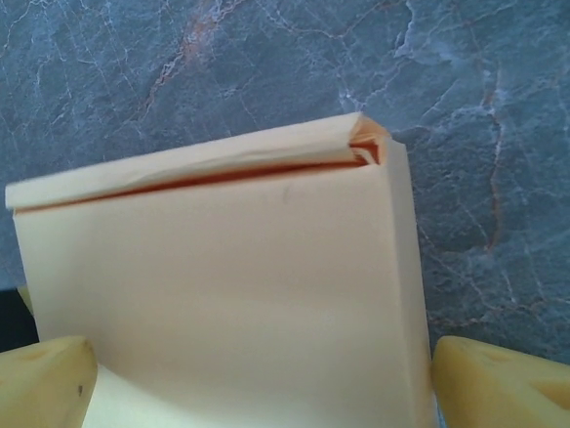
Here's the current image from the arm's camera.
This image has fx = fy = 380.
Measured at the fingertips, my distance to the paper box at (219, 273) is 28 millimeters.
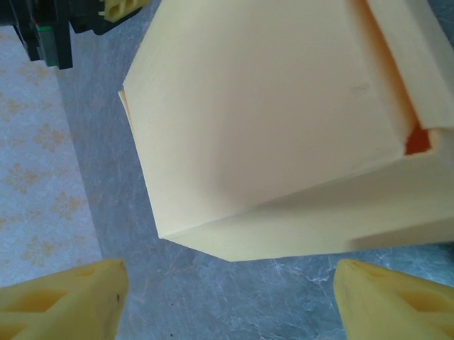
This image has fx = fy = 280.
Measured at the fingertips, my distance to the paper box at (283, 121) is 53 millimeters.
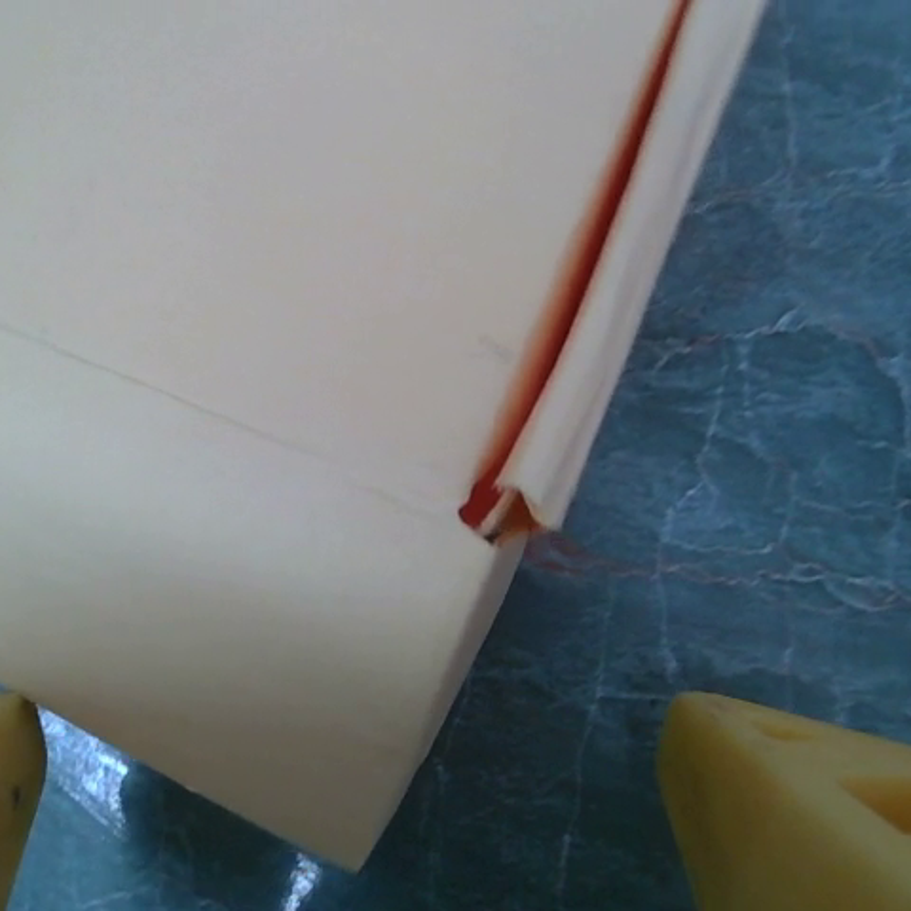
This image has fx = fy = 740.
Measured at the fingertips, my distance to the box at (154, 247) is 66 millimeters.
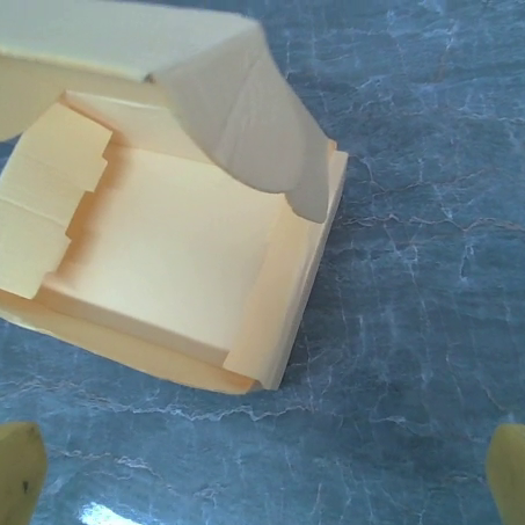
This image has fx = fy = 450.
Measured at the fingertips, my distance to the box at (167, 255) is 153 millimeters.
